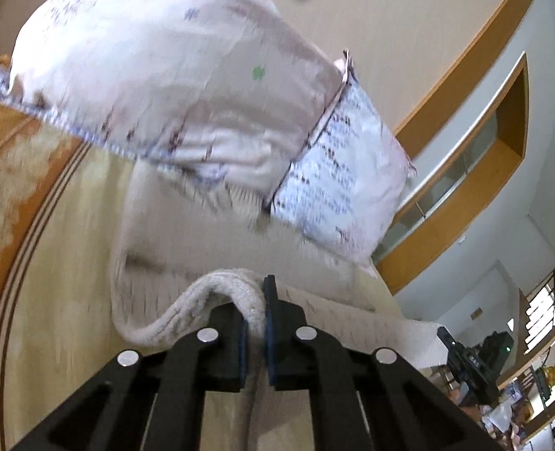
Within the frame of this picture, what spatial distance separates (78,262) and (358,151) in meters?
0.555

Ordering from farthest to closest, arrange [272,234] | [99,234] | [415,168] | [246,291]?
[415,168] > [272,234] > [99,234] > [246,291]

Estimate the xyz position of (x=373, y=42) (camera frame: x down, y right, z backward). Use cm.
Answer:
(-43.4, 24.1, -47.5)

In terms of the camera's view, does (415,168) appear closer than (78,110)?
No

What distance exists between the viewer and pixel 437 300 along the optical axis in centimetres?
305.7

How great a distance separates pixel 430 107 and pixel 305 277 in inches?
26.69

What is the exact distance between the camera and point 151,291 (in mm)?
201

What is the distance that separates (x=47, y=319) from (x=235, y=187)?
1.123 feet

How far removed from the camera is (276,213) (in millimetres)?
501

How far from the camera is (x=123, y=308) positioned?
17.0 centimetres

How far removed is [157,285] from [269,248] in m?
0.227

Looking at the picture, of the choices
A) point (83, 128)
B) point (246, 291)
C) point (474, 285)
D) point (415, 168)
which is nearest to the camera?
point (246, 291)

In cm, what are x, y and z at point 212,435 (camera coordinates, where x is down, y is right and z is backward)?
(16.2, -4.6, -14.5)

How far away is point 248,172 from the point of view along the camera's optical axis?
0.419 metres

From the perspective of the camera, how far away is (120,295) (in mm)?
174

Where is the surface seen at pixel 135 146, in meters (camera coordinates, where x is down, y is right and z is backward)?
(-0.111, -0.198, -0.311)

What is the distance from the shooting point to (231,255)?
1.082 ft

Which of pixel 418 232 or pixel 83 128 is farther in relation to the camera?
pixel 418 232

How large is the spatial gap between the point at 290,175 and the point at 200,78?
272 mm

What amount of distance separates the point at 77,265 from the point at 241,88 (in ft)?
1.005

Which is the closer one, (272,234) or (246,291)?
(246,291)

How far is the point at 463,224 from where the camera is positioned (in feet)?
4.992

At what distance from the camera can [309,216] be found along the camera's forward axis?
521 mm
